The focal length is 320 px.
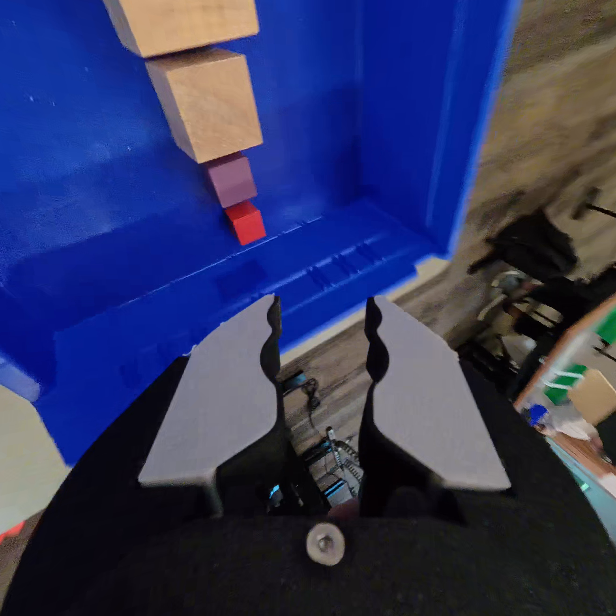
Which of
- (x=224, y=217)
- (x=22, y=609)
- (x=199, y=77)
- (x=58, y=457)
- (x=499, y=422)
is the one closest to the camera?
(x=22, y=609)

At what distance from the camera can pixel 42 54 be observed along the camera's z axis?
15.7 cm

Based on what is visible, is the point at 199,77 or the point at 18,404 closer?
the point at 199,77

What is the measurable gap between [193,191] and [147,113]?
0.157 feet

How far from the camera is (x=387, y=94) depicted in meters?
0.219

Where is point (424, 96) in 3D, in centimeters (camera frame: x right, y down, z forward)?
(7.1, -12.6, 19.5)

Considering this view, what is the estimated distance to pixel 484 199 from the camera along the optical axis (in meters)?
1.661

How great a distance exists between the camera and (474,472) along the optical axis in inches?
2.36

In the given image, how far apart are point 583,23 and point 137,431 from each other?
2040 millimetres

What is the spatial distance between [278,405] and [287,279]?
0.172 m

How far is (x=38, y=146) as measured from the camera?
17.3 cm

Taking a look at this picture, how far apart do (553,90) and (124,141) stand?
1.942m

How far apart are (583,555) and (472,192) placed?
1.821 m

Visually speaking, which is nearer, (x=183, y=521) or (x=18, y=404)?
(x=183, y=521)

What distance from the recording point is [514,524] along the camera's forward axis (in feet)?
0.169

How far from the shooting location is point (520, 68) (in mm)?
1262

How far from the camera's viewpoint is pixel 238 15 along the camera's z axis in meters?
0.141

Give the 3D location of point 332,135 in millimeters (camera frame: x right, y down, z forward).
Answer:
(20, -129, 248)

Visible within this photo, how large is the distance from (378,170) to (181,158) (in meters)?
0.146

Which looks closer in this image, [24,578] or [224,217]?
[24,578]

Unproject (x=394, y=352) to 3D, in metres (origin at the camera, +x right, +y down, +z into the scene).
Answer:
(0.026, 0.014, 0.093)

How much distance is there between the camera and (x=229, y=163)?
19.8cm

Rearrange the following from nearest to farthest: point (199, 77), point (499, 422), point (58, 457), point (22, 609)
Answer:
point (22, 609) → point (499, 422) → point (199, 77) → point (58, 457)
